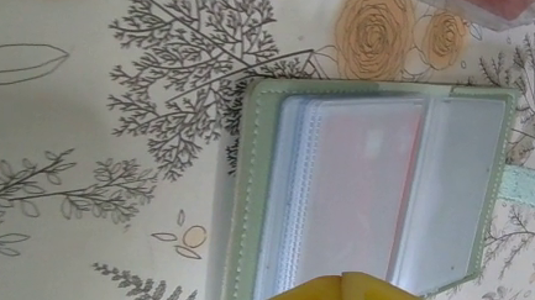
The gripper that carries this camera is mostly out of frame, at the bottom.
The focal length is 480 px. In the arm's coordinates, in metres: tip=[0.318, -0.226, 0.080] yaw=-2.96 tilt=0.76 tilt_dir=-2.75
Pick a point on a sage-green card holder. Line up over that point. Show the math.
Sage-green card holder: pixel (367, 177)
Where the gripper would land: (189, 195)
Offset right in the picture ≈ 0.060 m
Offset up in the picture ≈ -0.009 m, after correcting for the viewing angle (in raw pixels, the point is above the landing spot)
Picture right, in the arm's axes = (cos(yaw), sin(yaw)) = (cos(-2.96), sin(-2.96)) = (-0.984, -0.181)
Picture up, in the arm's axes = (-sin(yaw), cos(yaw)) = (0.181, -0.984)
Move = offset right × picture right + offset up × picture up = 0.060 × (-0.984, -0.181) + (-0.009) × (0.181, -0.984) = (-0.061, -0.002) m
Target = tip + move = (0.318, -0.226) + (-0.061, -0.002) = (0.257, -0.228) m
Length of the move = √((-0.061)² + (-0.002)²) = 0.061 m
Lined up already (within 0.02 m)? 0.061 ≥ 0.02, so no
